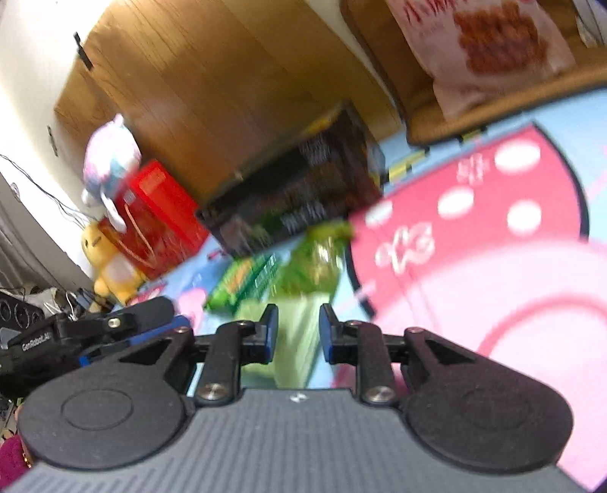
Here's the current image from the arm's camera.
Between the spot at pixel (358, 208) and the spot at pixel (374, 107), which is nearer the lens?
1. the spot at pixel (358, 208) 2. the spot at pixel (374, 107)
1
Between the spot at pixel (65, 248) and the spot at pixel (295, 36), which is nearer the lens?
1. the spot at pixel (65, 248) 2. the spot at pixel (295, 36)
2
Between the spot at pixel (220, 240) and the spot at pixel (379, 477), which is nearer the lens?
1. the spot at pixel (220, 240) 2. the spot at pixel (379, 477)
2
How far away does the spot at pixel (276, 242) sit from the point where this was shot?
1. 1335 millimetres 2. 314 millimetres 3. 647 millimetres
2
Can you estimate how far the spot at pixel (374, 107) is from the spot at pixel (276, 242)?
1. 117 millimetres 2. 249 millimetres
2
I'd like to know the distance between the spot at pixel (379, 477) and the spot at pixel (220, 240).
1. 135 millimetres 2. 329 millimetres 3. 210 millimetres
2
